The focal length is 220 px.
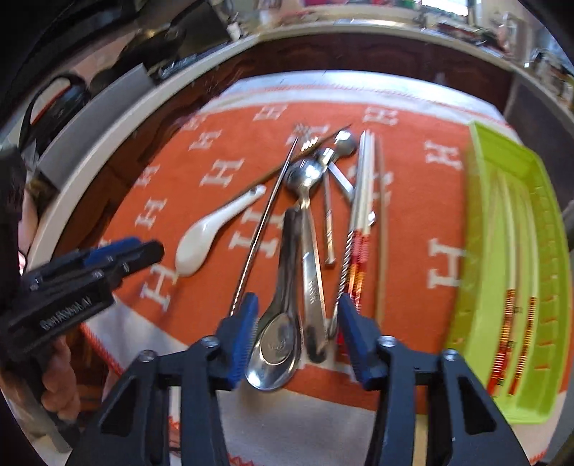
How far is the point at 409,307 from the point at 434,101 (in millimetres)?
378

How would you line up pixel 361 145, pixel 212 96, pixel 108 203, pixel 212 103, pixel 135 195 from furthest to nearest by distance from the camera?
pixel 212 96 > pixel 212 103 > pixel 108 203 > pixel 135 195 > pixel 361 145

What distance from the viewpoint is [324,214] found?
19.9 centimetres

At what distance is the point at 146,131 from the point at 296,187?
0.440 metres

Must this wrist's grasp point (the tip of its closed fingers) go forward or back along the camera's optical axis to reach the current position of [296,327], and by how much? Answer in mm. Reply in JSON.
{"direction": "forward", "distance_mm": 22}

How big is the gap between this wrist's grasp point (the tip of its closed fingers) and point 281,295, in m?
0.039

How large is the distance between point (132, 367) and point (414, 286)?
7.12 inches

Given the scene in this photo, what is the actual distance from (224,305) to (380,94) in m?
0.403

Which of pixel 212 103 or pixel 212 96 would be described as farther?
pixel 212 96

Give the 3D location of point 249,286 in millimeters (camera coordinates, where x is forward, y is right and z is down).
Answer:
(179, -39, 33)

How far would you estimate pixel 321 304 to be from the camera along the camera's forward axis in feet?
0.515

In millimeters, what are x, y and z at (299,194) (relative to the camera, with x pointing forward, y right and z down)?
(206, 3, -50)

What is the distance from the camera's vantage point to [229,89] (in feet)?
1.462

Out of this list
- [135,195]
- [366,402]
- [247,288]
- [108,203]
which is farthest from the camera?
[108,203]

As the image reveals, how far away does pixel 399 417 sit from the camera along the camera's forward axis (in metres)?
0.042

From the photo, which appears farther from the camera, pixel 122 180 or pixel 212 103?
pixel 212 103

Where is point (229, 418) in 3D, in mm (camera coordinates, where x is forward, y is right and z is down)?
(126, -52, 134)

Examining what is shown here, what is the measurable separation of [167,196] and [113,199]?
232 millimetres

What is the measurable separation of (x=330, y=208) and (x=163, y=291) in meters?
0.184

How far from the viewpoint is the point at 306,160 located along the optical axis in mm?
228

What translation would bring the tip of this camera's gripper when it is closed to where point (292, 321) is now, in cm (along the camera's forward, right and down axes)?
(2.5, -0.4, 1.8)

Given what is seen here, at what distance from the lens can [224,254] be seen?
198 mm

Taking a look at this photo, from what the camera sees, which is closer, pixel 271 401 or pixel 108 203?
pixel 271 401

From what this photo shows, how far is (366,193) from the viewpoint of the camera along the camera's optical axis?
7.60 inches

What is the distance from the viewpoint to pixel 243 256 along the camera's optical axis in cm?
19.3

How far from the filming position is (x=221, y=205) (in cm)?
22.9

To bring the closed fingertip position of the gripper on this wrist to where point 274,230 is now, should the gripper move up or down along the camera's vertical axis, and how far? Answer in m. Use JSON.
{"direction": "up", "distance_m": 0.051}
